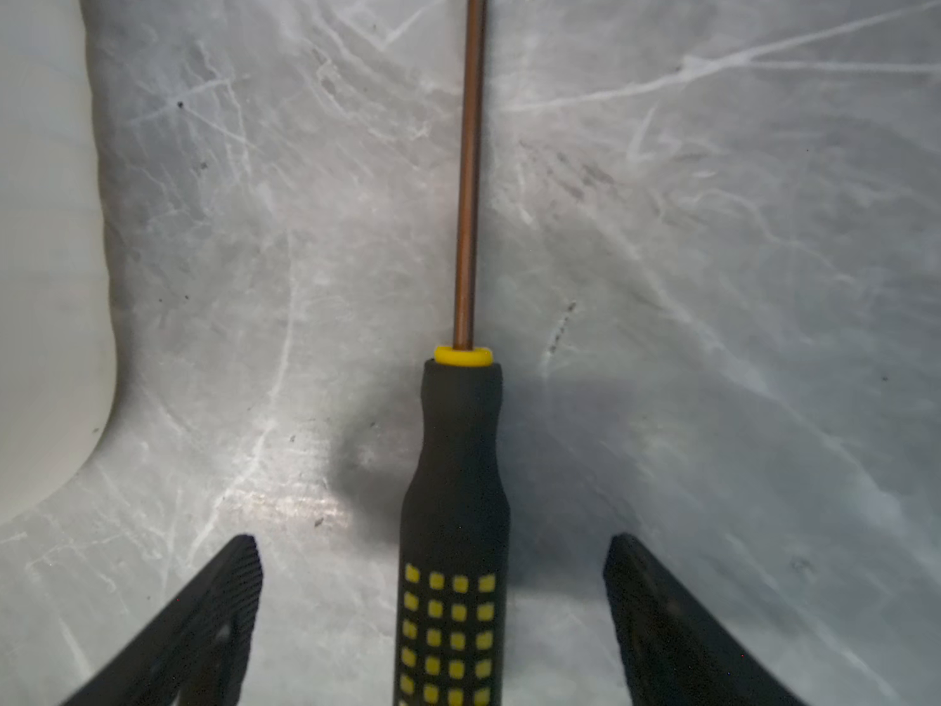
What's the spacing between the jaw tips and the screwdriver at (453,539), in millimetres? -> 8 millimetres, roughly.
